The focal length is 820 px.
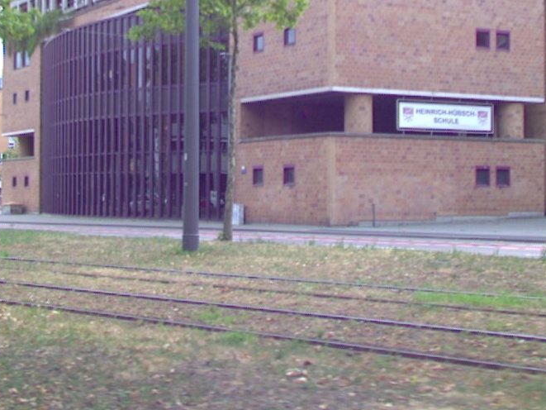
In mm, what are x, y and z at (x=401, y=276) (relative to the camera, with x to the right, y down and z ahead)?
(2116, 1135, 13709)

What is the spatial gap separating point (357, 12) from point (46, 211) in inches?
1075

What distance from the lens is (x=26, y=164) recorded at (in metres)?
63.7

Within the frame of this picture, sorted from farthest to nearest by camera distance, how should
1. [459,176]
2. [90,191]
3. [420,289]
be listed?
[90,191] > [459,176] > [420,289]

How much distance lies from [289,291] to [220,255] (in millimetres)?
5797

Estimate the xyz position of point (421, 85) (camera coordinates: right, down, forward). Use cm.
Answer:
(704, -553, 3932)

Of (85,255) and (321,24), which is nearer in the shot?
(85,255)

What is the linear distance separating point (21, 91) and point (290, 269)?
2130 inches

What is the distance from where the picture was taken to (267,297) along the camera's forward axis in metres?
11.4

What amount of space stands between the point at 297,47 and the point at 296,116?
530 cm

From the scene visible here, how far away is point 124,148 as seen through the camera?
46.9 meters

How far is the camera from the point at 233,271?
50.3 ft

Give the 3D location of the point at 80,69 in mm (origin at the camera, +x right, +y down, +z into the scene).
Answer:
(-11900, -8161, 50106)

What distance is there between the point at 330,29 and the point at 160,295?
27.7 metres

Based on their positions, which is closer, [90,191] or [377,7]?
[377,7]

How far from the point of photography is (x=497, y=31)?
41.0m

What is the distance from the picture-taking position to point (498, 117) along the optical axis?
42.3 metres

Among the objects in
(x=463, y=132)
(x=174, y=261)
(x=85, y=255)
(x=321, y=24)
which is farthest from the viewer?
(x=463, y=132)

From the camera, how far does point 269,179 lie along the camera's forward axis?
4074 centimetres

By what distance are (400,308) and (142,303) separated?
10.8ft

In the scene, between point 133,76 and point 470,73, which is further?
point 133,76

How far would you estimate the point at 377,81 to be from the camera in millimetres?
38505

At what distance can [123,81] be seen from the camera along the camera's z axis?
159ft
